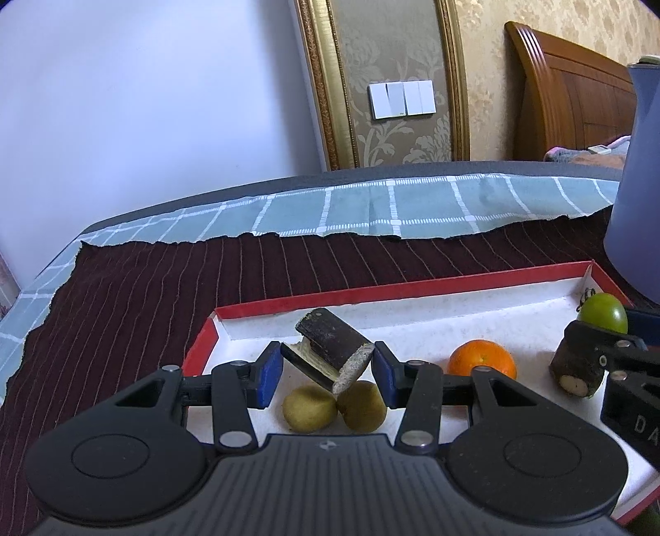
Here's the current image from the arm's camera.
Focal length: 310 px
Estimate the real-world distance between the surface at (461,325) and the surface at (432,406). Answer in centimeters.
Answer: 15.5 cm.
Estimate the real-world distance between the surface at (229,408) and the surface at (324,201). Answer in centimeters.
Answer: 37.5 cm.
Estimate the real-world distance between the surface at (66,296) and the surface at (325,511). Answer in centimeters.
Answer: 50.8 cm.
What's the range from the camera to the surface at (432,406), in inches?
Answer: 2.9 in.
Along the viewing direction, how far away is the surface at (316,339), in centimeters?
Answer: 13.8 cm.
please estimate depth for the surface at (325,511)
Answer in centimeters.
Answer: 4.1 cm.
